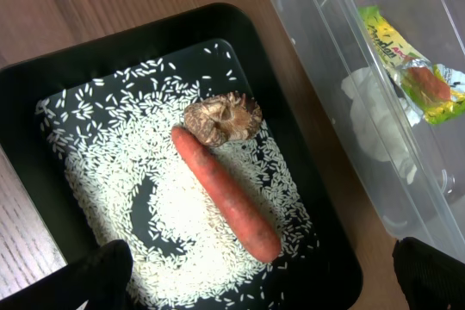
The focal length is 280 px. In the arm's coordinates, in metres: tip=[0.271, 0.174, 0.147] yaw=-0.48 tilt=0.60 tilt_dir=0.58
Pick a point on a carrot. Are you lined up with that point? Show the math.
Carrot: pixel (251, 227)
Going straight down, the gripper lands at: (205, 204)
Gap right in the picture ≈ 0.032 m
Gap up in the picture ≈ -0.017 m
Picture right, in the arm's axes = (cos(yaw), sin(yaw)) = (cos(-0.48), sin(-0.48)) = (0.887, -0.462)
Picture up, in the arm's axes = (-sin(yaw), cos(yaw)) = (0.462, 0.887)
Move = gap right · picture right + gap up · picture up = 0.032 · (0.887, -0.462) + (-0.017) · (0.462, 0.887) = (0.021, -0.030) m
Goal = tip + move = (0.271, 0.174) + (0.021, -0.030) = (0.292, 0.144) m
Distance to move = √(0.021² + (-0.030)²) = 0.037 m
Lined up (within 0.02 m)? 0.037 ≥ 0.02, so no
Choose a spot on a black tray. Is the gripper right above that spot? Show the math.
Black tray: pixel (29, 81)
Going straight down, the gripper lands at: (205, 204)
Gap right in the picture ≈ -0.124 m
Gap up in the picture ≈ 0.088 m
Picture right, in the arm's axes = (cos(yaw), sin(yaw)) = (cos(-0.48), sin(-0.48)) = (0.887, -0.462)
Picture up, in the arm's axes = (-sin(yaw), cos(yaw)) = (0.462, 0.887)
Move = gap right · picture right + gap up · picture up = -0.124 · (0.887, -0.462) + 0.088 · (0.462, 0.887) = (-0.069, 0.135) m
Goal = tip + move = (0.271, 0.174) + (-0.069, 0.135) = (0.202, 0.309) m
Distance to move = √((-0.069)² + 0.135²) = 0.152 m
Lined up (within 0.02 m)? 0.152 ≥ 0.02, so no
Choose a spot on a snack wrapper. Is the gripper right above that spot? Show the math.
Snack wrapper: pixel (435, 85)
Going straight down, the gripper lands at: (205, 204)
Gap right in the picture ≈ 0.176 m
Gap up in the picture ≈ 0.101 m
Picture right, in the arm's axes = (cos(yaw), sin(yaw)) = (cos(-0.48), sin(-0.48)) = (0.887, -0.462)
Picture up, in the arm's axes = (-sin(yaw), cos(yaw)) = (0.462, 0.887)
Move = gap right · picture right + gap up · picture up = 0.176 · (0.887, -0.462) + 0.101 · (0.462, 0.887) = (0.203, 0.008) m
Goal = tip + move = (0.271, 0.174) + (0.203, 0.008) = (0.474, 0.182) m
Distance to move = √(0.203² + 0.008²) = 0.203 m
Lined up (within 0.02 m)? 0.203 ≥ 0.02, so no
